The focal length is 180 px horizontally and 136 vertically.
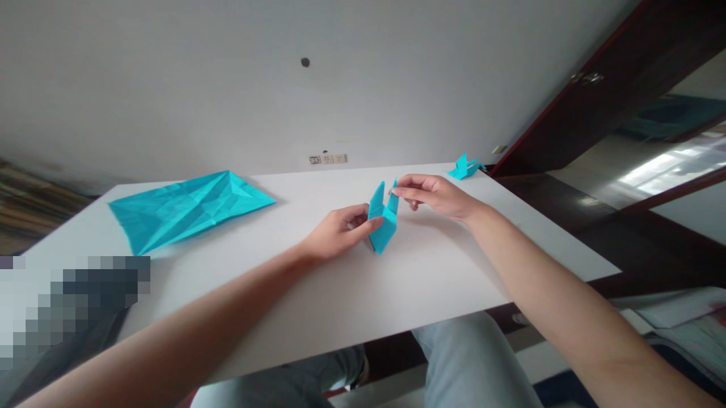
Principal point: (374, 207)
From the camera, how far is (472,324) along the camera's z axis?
1.283 ft

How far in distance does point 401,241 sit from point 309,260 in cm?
15.2

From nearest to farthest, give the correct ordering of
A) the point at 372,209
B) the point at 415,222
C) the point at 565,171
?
the point at 372,209
the point at 415,222
the point at 565,171

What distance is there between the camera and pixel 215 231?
0.994ft

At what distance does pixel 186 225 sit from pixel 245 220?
0.092 meters

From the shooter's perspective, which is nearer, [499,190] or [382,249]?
[382,249]

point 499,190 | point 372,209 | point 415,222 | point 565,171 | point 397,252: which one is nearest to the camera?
point 372,209

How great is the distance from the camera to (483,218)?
24.2 centimetres

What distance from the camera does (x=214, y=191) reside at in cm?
38.1

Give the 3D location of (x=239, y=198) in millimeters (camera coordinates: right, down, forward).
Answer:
(-286, -24, 373)

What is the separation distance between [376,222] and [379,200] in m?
0.045

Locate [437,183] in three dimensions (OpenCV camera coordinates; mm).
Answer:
(93, -46, 259)

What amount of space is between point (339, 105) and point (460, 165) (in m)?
1.059

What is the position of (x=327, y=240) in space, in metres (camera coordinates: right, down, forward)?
(-0.063, 0.059, 0.236)

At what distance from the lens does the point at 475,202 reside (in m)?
0.250

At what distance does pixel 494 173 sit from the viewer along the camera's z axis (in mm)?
1776

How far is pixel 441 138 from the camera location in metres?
1.463

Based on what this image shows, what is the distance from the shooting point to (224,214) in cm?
33.2

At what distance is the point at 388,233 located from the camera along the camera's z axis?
0.266 meters

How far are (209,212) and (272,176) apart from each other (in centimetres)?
16.7

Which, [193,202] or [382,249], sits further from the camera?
[193,202]

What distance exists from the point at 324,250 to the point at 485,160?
1.903 metres
